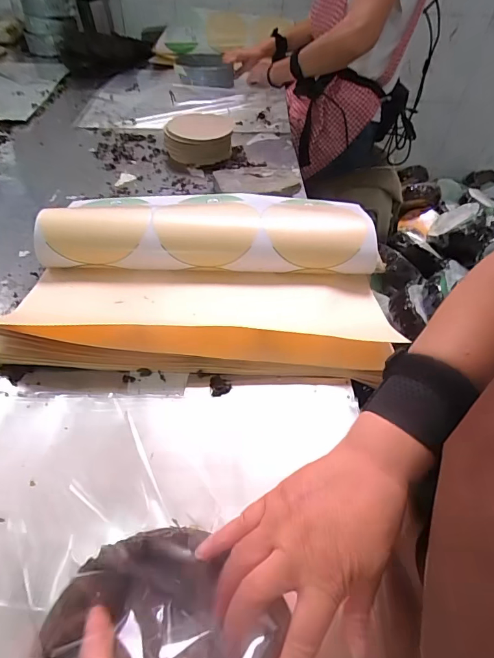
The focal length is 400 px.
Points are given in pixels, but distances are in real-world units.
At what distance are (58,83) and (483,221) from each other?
4.374 ft

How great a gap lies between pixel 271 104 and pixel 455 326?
936mm

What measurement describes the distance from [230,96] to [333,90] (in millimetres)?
253

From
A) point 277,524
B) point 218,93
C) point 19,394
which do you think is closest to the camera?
point 277,524

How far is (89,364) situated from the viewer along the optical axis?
484mm

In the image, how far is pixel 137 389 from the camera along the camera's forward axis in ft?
1.551

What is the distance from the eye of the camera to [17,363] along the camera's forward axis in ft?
1.576

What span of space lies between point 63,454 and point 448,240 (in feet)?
3.854

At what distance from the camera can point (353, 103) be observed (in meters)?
1.005

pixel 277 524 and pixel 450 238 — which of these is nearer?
pixel 277 524

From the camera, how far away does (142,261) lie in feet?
1.965

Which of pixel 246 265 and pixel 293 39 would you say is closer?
pixel 246 265

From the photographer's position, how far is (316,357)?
0.475 metres

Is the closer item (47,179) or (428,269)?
(47,179)

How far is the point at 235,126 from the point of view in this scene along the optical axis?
103.1cm

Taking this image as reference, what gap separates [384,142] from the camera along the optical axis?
1.199 metres

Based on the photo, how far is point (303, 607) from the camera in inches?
9.50

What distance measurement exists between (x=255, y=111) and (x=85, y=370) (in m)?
0.852

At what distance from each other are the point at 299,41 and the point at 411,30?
41.2 cm

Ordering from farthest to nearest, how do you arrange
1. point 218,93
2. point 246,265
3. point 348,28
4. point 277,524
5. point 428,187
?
point 428,187 → point 218,93 → point 348,28 → point 246,265 → point 277,524

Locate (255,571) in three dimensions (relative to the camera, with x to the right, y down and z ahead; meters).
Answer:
(0.005, 0.152, 0.251)

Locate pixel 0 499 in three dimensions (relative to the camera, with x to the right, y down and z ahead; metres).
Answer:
(-0.226, 0.157, 0.368)

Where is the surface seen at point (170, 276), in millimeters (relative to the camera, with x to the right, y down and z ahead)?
(-116, -79, 603)
